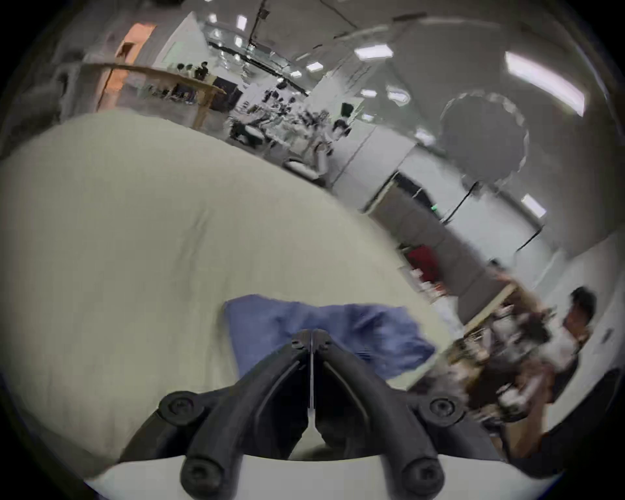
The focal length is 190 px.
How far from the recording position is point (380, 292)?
0.494 m

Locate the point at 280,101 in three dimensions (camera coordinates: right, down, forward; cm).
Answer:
(-62.4, -287.5, 278.8)

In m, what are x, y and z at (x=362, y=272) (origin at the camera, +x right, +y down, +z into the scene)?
(0.142, 0.063, 0.519)

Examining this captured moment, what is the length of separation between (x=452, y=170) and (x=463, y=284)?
715.5 cm

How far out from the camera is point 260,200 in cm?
49.8

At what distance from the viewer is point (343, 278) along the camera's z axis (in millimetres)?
431

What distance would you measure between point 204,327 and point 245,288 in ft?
0.283

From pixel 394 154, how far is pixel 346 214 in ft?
8.222

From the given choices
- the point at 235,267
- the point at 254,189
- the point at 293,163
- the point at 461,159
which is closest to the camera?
the point at 235,267

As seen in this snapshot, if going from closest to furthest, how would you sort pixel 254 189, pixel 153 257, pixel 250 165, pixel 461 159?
pixel 153 257 → pixel 254 189 → pixel 250 165 → pixel 461 159

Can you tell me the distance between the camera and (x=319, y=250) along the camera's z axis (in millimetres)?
469

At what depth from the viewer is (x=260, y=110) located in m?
2.831

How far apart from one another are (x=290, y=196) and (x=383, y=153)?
2.950m

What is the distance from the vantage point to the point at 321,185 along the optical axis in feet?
8.662

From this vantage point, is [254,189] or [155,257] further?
[254,189]

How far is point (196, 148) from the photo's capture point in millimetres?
531

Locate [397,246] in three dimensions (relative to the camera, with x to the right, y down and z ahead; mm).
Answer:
(559, -25, 1146)

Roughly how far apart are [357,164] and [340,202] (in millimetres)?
2548

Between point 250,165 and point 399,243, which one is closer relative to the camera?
point 250,165

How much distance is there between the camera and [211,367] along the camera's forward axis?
139 millimetres

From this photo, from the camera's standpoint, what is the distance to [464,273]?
32.64 inches

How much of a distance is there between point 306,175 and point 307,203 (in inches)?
76.91

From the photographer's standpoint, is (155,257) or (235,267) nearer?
(155,257)
